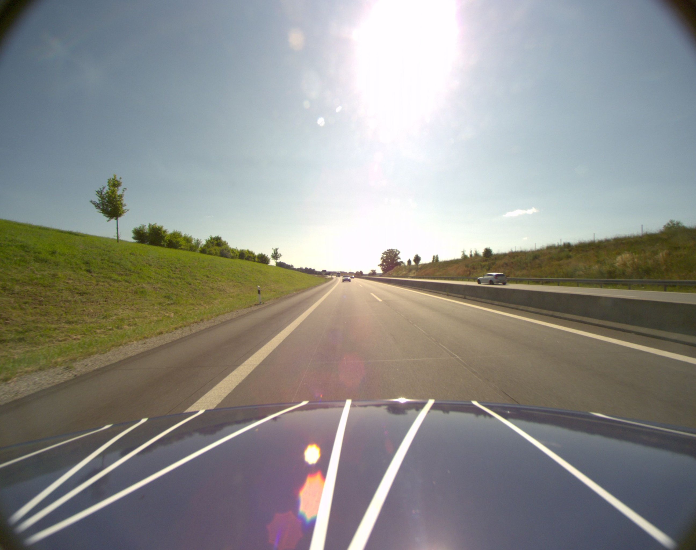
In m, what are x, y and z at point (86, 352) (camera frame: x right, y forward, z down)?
(-6.30, 5.86, 1.79)

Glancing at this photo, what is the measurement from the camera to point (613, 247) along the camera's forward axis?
90.2 ft

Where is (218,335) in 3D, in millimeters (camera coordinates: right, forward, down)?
(-3859, 7183, 1704)

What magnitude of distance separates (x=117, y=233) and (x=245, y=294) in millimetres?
10433

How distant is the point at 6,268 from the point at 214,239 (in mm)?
33625

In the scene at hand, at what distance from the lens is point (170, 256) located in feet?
66.3

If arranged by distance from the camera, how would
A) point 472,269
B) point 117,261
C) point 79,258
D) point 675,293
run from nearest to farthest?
point 79,258, point 117,261, point 675,293, point 472,269

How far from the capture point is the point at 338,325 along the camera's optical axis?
8.11 m

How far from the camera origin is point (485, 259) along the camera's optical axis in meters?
53.3

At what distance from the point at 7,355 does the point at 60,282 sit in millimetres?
4886

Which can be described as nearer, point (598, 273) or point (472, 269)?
point (598, 273)

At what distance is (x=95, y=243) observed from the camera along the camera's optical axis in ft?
51.0

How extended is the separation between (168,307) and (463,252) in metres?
59.4

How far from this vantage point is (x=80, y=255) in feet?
39.2

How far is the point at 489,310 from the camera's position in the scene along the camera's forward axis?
33.4 feet

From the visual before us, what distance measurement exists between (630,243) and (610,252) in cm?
179

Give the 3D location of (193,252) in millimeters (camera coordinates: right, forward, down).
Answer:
(-19766, 30995, -3207)

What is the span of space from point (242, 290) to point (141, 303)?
10.7 metres

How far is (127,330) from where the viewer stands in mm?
9094

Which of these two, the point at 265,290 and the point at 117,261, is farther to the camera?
the point at 265,290

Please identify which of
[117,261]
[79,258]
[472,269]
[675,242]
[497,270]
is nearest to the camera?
[79,258]

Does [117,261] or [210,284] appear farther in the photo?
[210,284]

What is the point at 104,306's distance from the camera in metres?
9.83
